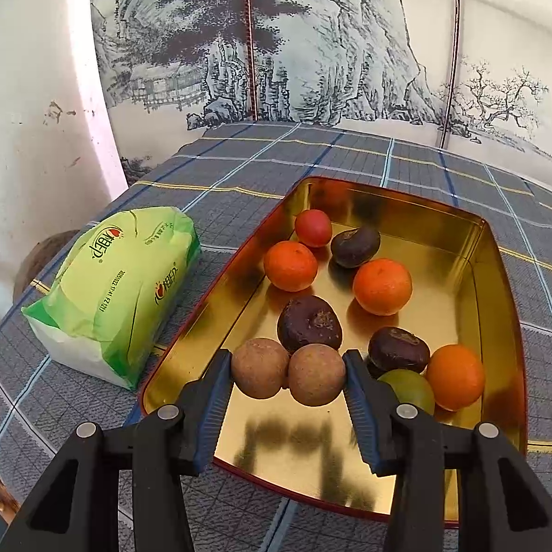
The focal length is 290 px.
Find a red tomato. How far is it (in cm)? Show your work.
Location: (312, 223)
Edges: (313, 209), (313, 247)
Apparent size = 247 - 209 = 38 px
Actual size: about 3.3 cm
Depth = focal length * actual size / apparent size = 290 * 3.3 / 38 = 25.2 cm
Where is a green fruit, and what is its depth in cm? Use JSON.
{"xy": [410, 386], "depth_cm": 12.6}
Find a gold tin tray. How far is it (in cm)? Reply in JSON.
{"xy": [301, 451], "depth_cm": 13.6}
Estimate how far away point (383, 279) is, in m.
0.181
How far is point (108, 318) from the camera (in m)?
0.139
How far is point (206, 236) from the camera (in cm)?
27.5
